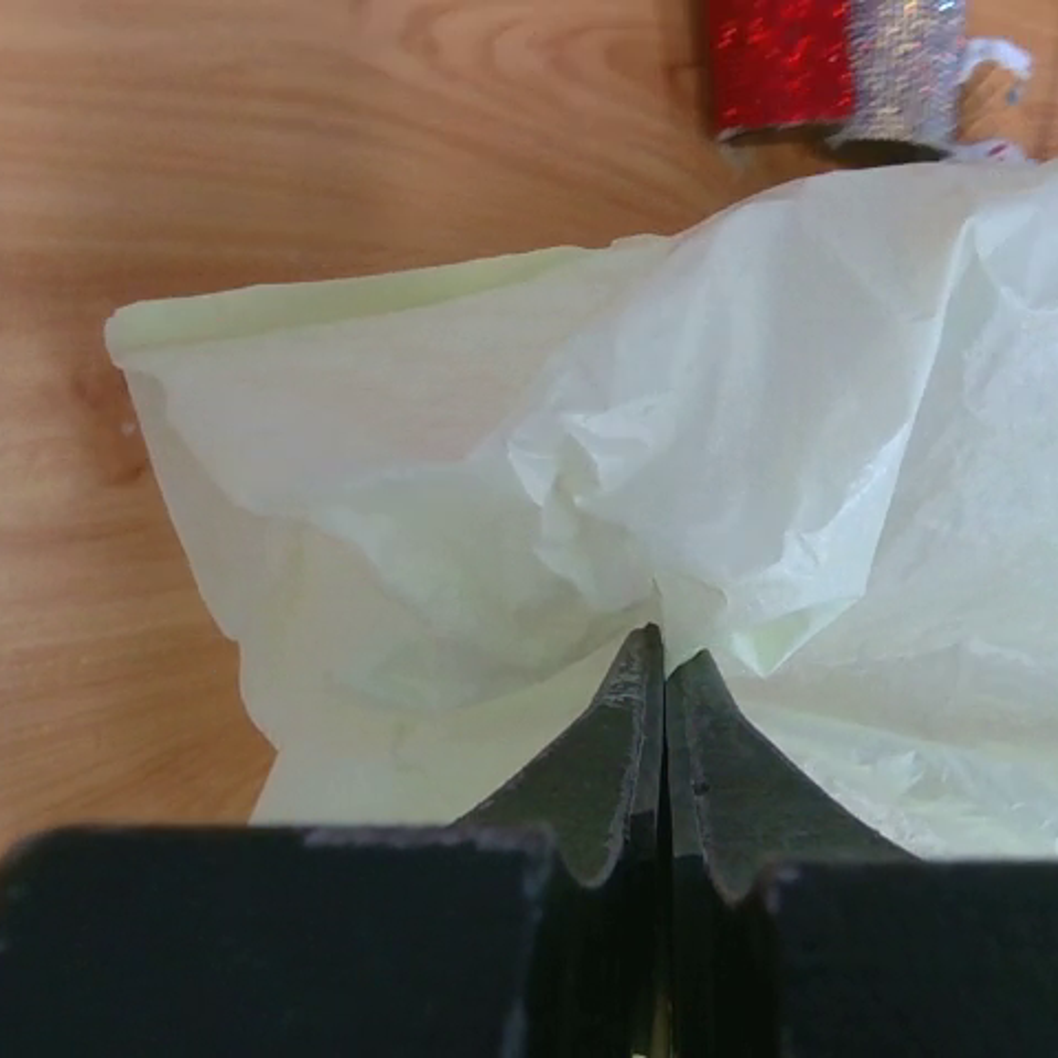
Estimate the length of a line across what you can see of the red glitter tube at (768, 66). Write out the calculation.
Physical size: about 3.8 cm
Edges: (711, 69), (850, 63)
Size in pixels = sqrt((850 - 711)^2 + (69 - 63)^2) = 139 px
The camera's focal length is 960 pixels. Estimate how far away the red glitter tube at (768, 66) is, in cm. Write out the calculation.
Depth = focal length * physical size / size in pixels = 960 * 3.8 / 139 = 26.2 cm
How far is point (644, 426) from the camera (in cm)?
12.9
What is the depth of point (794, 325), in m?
0.137
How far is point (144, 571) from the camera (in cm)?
21.1
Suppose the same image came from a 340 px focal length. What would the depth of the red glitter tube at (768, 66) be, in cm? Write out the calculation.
Depth = focal length * physical size / size in pixels = 340 * 3.8 / 139 = 9.3 cm
